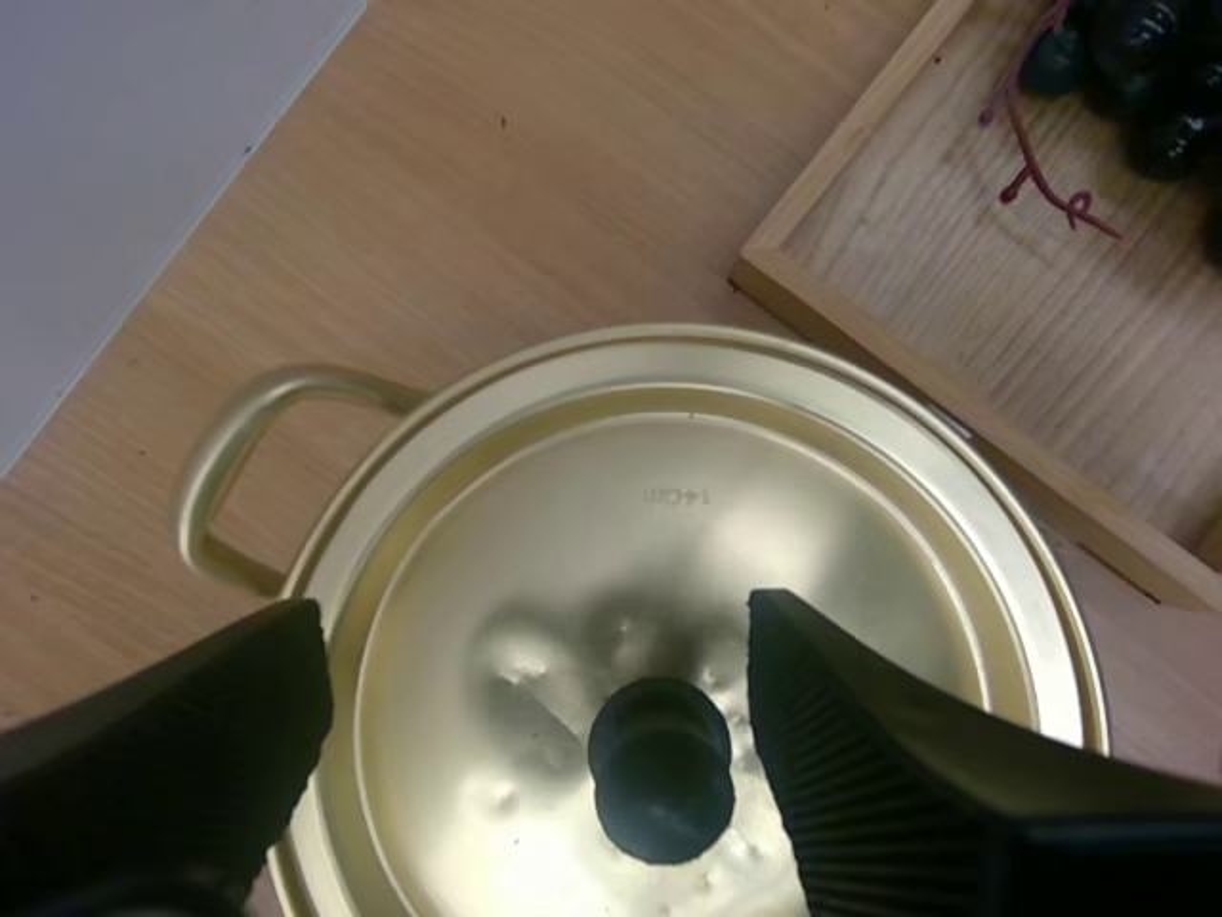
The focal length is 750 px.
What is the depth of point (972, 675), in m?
0.152
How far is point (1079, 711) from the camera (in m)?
0.146
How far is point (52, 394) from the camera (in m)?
0.234
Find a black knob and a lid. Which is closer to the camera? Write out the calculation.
Black knob: pixel (659, 736), depth ~ 12.4 cm
Lid: pixel (558, 539), depth ~ 15.6 cm
Comparison: 12.4 < 15.6
Answer: black knob
